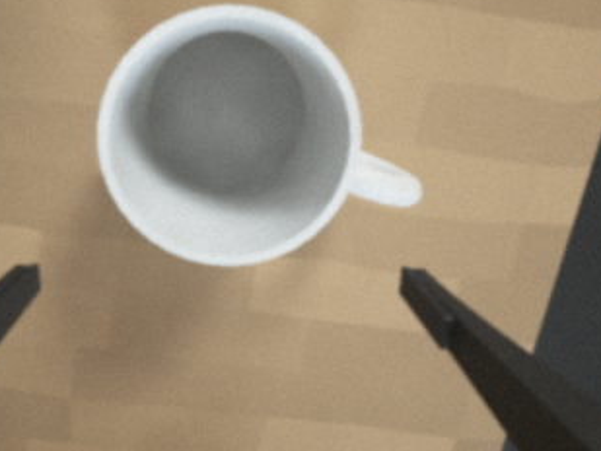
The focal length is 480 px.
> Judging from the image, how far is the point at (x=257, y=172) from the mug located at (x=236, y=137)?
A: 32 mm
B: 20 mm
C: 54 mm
B
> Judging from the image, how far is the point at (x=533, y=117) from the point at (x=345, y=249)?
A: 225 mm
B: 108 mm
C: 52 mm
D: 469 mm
B
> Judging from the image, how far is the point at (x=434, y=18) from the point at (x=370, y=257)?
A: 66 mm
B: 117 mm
B
